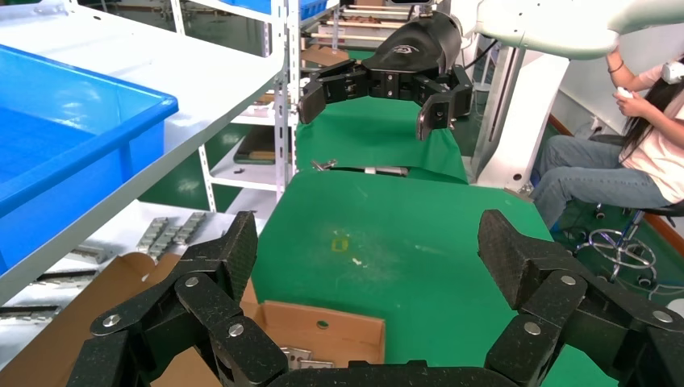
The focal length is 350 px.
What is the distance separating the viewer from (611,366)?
10.1cm

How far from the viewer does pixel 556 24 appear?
1.628ft

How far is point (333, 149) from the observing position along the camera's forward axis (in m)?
1.37

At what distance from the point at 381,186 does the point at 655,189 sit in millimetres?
1322

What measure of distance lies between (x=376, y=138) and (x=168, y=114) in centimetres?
104.3

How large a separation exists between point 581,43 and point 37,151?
692 millimetres

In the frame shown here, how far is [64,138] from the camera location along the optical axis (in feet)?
1.22

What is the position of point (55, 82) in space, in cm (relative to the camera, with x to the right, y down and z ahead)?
(-30.4, -12.2, 36.7)

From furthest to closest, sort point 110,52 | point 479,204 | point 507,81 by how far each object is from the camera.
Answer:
point 507,81, point 479,204, point 110,52

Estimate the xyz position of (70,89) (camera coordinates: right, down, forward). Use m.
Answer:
(-0.289, -0.115, 0.368)

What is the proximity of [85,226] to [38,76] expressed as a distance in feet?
0.67

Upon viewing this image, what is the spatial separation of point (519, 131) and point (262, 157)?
1.26 meters

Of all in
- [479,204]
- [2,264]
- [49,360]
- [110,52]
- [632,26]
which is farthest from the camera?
[479,204]

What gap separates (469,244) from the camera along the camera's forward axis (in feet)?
2.26

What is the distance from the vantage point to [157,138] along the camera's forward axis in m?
0.36

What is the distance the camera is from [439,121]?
27.0cm

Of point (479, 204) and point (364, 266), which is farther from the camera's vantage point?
point (479, 204)

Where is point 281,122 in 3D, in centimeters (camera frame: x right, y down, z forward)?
(-13.4, -16.2, 76.0)

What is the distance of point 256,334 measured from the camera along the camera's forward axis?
8.5 cm

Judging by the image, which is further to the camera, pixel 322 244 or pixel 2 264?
pixel 322 244

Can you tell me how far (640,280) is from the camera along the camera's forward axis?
172.6cm

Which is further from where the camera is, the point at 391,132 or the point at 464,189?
the point at 391,132

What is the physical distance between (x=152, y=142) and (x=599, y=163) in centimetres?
201.0
